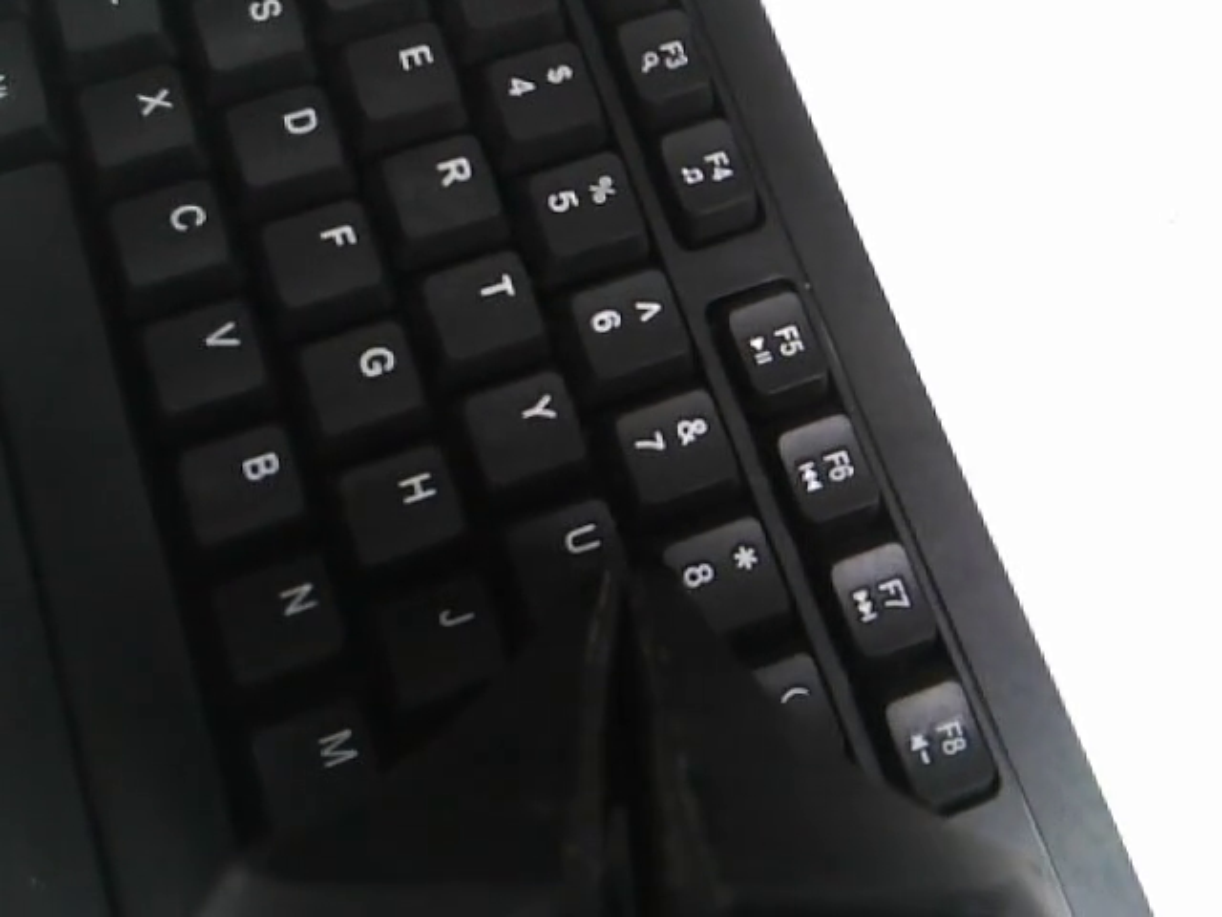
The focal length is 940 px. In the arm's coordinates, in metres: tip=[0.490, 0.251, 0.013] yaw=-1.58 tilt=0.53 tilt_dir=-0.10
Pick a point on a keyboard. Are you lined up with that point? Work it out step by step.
Keyboard: at (417, 314)
Where the gripper would land: (619, 682)
Error right in the image ≈ -0.029 m
Error up in the image ≈ 0.050 m
Image right, in the arm's axes = (cos(yaw), sin(yaw)) = (cos(-1.58), sin(-1.58)) = (-0.009, -1.000)
Image up, in the arm's axes = (-sin(yaw), cos(yaw)) = (1.000, -0.009)
Move = error right × image right + error up × image up = -0.029 × (-0.009, -1.000) + 0.050 × (1.000, -0.009) = (0.050, 0.029) m
New position = tip + move = (0.490, 0.251) + (0.050, 0.029) = (0.540, 0.280) m
Distance to move = √(0.050² + 0.029²) = 0.058 m
Lined up (within 0.02 m)? 0.058 ≥ 0.02, so no
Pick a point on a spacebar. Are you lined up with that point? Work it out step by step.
Spacebar: at (155, 793)
Where the gripper would land: (619, 682)
Error right in the image ≈ -0.058 m
Error up in the image ≈ -0.015 m
Image right, in the arm's axes = (cos(yaw), sin(yaw)) = (cos(-1.58), sin(-1.58)) = (-0.009, -1.000)
Image up, in the arm's axes = (-sin(yaw), cos(yaw)) = (1.000, -0.009)
Move = error right × image right + error up × image up = -0.058 × (-0.009, -1.000) + (-0.015) × (1.000, -0.009) = (-0.014, 0.058) m
New position = tip + move = (0.490, 0.251) + (-0.014, 0.058) = (0.476, 0.309) m
Distance to move = √((-0.014)² + 0.058²) = 0.060 m
Lined up (within 0.02 m)? 0.060 ≥ 0.02, so no
